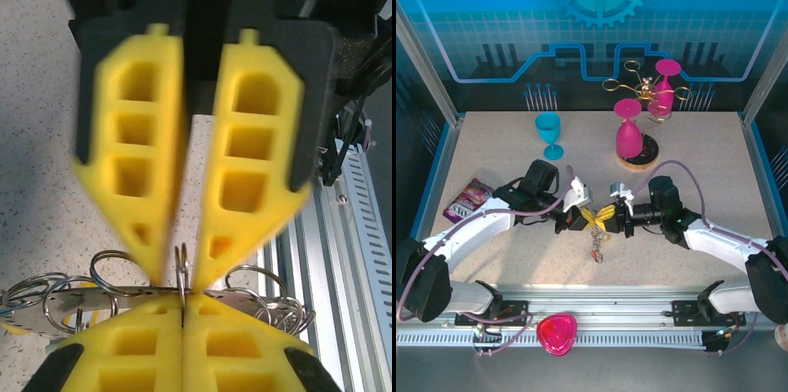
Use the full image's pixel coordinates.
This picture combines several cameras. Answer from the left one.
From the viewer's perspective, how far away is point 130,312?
0.076m

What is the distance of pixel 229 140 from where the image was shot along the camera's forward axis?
8.0cm

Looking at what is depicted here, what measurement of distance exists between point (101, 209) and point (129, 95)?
0.032 metres

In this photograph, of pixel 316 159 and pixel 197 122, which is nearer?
pixel 316 159

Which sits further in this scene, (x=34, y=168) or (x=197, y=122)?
(x=197, y=122)

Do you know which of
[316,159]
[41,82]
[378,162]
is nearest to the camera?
[316,159]

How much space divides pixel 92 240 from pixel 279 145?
0.226 metres

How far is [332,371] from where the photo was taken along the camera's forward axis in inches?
11.04

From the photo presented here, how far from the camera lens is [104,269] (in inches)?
10.24

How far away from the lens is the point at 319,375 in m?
0.056

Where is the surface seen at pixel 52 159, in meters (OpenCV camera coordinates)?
(-0.136, -0.035, 0.294)

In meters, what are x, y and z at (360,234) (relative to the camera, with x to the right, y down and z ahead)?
(0.187, 0.043, 0.371)

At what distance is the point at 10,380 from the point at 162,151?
218 mm

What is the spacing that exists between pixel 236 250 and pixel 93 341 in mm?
38

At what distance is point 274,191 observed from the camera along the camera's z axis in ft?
0.253

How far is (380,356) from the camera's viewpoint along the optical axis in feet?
0.988

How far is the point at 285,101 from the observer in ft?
0.250
